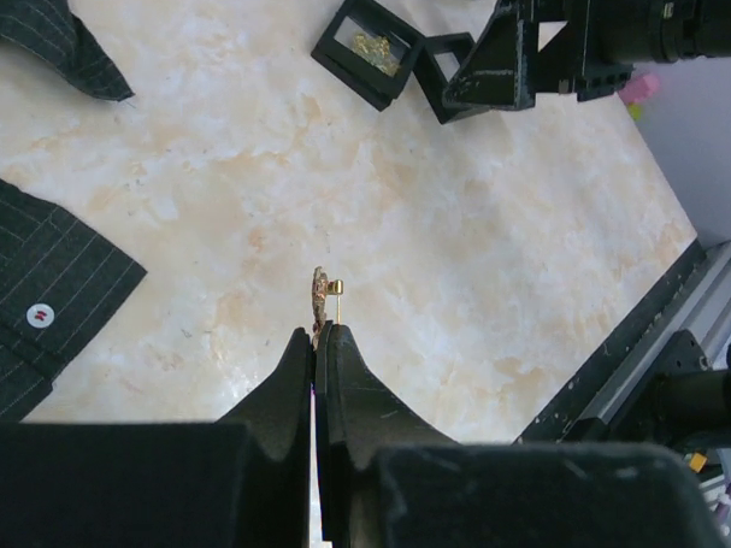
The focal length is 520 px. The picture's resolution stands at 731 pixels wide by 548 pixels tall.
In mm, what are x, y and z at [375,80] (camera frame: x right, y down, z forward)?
(6, -140, 377)

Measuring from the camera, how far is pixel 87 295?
244mm

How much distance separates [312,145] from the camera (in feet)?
1.163

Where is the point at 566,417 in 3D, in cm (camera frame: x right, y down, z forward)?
(15.9, 11.4, 42.7)

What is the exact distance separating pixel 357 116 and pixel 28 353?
0.267m

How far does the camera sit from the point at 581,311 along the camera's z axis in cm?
46.7

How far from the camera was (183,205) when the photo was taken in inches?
11.43

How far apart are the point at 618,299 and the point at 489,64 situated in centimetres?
26.7

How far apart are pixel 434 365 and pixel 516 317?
9.7cm

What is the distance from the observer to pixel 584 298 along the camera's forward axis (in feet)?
1.561

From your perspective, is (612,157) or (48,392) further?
(612,157)

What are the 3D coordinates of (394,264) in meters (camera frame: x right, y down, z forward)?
(0.019, -0.007, 0.365)

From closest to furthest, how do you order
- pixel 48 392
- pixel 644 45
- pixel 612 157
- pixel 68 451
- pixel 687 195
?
pixel 68 451
pixel 48 392
pixel 644 45
pixel 612 157
pixel 687 195

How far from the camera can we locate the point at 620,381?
18.52 inches

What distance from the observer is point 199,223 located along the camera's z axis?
0.292 m

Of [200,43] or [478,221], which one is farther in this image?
[478,221]

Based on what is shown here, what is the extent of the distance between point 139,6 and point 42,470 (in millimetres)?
353

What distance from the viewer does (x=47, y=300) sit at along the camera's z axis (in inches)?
9.17

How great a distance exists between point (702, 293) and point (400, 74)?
0.435 m

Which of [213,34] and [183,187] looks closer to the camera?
[183,187]

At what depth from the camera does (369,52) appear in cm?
39.4

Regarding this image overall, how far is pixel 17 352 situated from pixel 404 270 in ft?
0.780

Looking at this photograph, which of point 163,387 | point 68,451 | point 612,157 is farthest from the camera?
point 612,157
